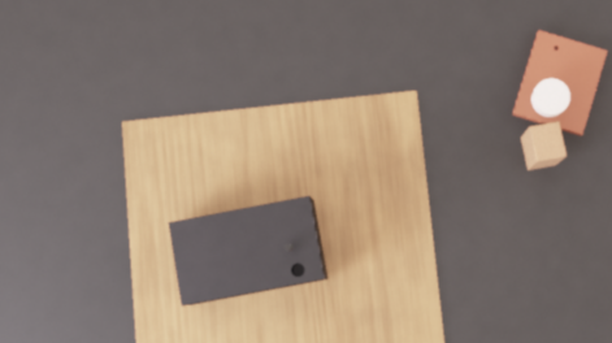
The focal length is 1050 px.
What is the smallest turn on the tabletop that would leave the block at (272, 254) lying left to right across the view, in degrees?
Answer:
10
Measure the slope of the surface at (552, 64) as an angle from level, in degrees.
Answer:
0
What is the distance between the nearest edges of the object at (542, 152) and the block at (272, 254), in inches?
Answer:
8
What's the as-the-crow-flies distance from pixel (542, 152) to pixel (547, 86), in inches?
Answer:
3
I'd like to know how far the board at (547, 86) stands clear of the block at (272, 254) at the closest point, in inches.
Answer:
8
